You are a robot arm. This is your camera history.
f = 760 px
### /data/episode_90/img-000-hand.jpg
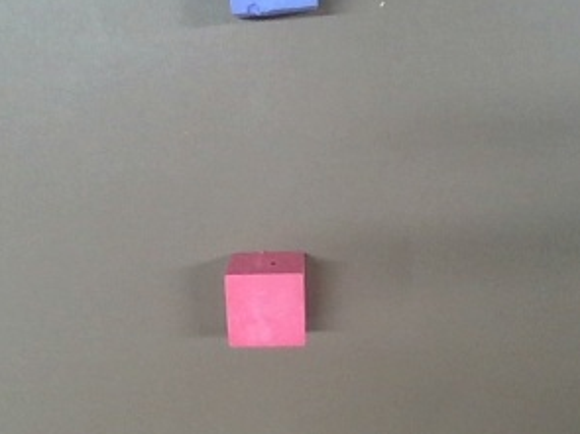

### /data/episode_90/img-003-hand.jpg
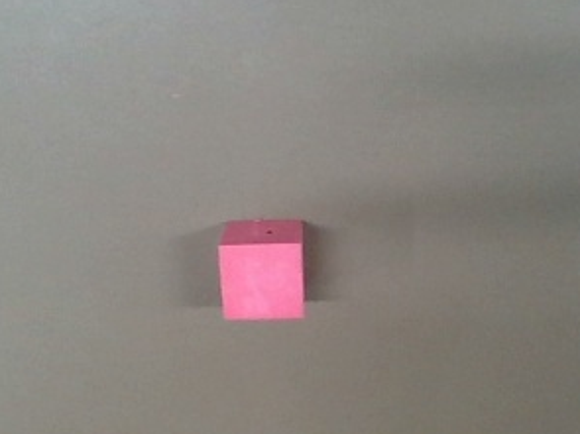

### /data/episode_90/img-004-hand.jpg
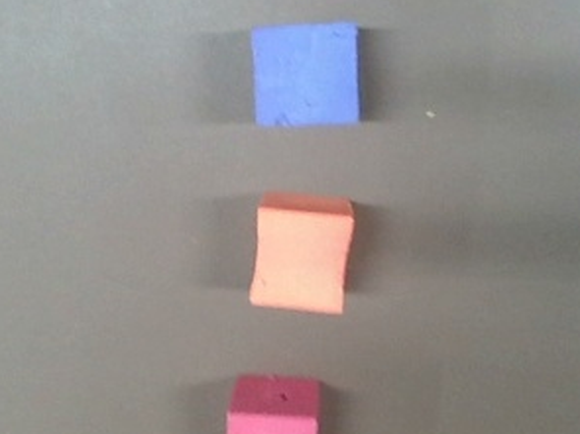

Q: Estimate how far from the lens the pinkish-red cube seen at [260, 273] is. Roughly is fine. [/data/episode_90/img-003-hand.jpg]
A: 0.56 m
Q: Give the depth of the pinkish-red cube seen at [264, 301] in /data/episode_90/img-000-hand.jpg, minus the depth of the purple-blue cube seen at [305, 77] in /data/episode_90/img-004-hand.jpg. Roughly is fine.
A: 0.13 m
